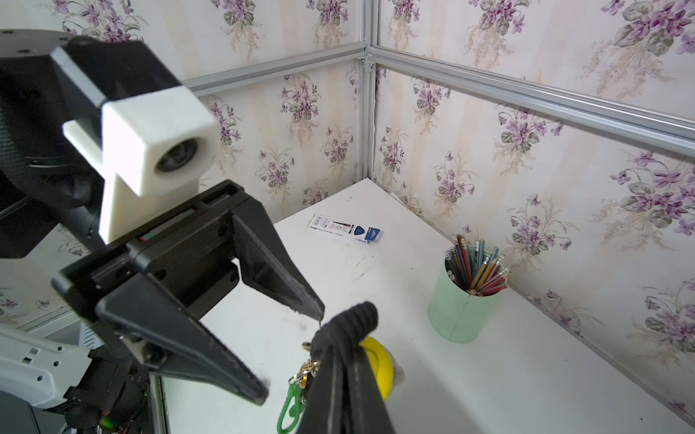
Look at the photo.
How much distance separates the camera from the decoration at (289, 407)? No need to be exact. approximately 46 cm
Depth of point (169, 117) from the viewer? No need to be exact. approximately 9 cm
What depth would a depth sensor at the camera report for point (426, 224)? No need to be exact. approximately 76 cm
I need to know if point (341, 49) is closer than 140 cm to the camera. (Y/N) Y
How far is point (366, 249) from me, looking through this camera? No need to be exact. approximately 70 cm
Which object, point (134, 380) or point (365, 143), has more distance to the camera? point (365, 143)
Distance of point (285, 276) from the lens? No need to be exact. approximately 15 cm
